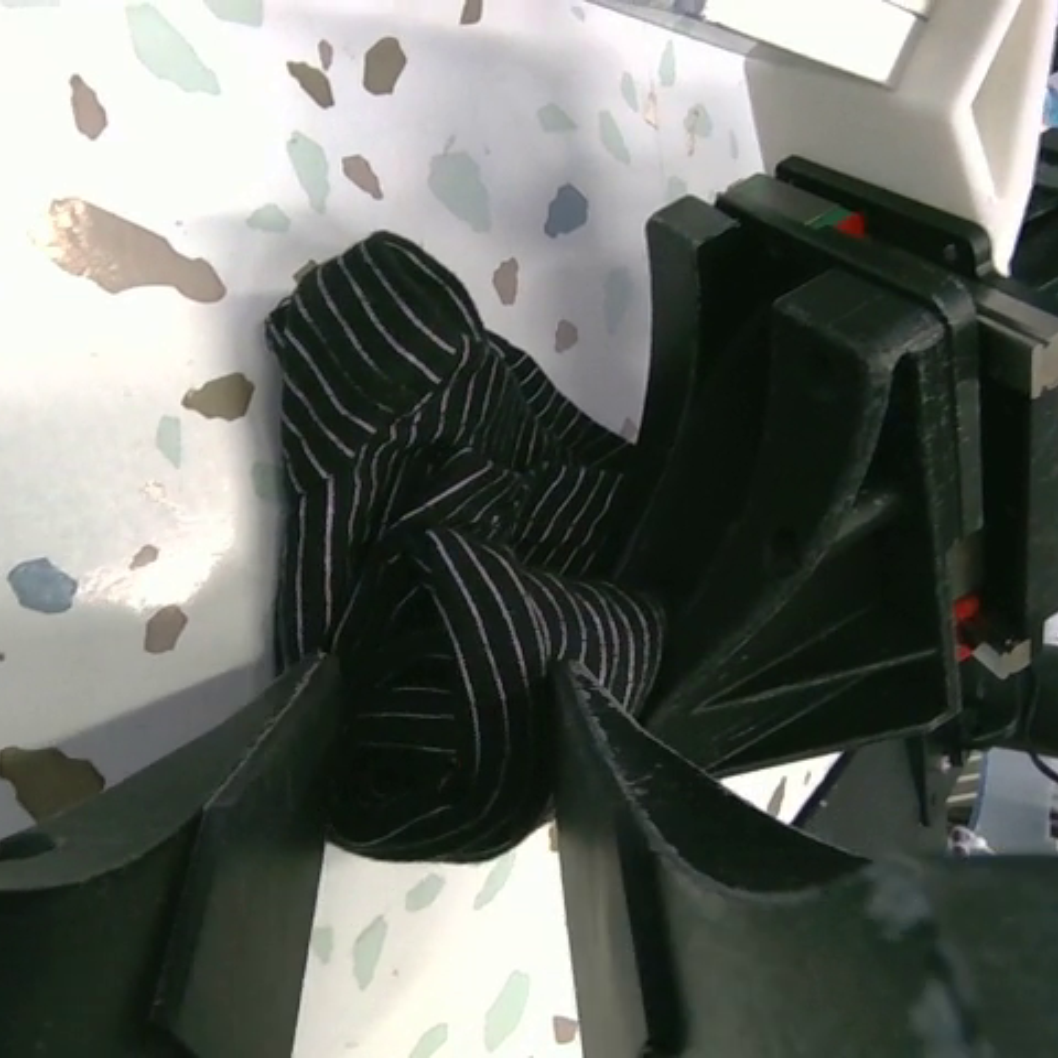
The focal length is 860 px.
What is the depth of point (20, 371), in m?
0.121
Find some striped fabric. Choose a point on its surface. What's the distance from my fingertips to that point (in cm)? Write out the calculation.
Where the fingertips would meet: at (442, 678), depth ≈ 14.8 cm
Striped fabric: at (455, 490), depth ≈ 16.2 cm
Ahead = object depth - fingertip depth = 16.2 - 14.8 = 1.4 cm
Right of the fingertips ≈ 0.2 cm
Down from the fingertips ≈ -3.3 cm
Total distance = √(ahead² + right² + down²) = √(1.4² + 0.2² + (-3.3)²) = 3.6 cm
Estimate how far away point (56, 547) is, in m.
0.126
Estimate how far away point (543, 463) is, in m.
0.192
